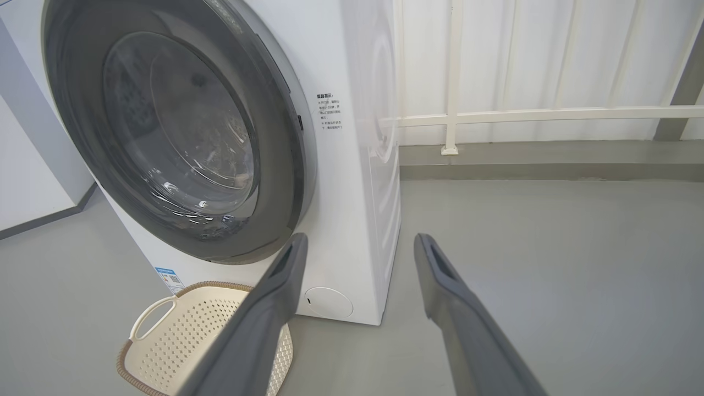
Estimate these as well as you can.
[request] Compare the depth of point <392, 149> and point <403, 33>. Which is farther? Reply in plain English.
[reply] Of point <392, 149> and point <403, 33>, the camera is farther from point <403, 33>.
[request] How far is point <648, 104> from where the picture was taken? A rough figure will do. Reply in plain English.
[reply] Point <648, 104> sits 94 cm from the camera.
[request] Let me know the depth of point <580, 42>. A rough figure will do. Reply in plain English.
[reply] From the lens, point <580, 42> is about 91 cm away.
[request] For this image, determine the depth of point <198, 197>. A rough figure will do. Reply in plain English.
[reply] The distance between the lens and point <198, 197> is 51 cm.
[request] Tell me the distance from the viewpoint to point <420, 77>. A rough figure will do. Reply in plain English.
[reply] The z-distance from the camera to point <420, 77> is 107 cm.
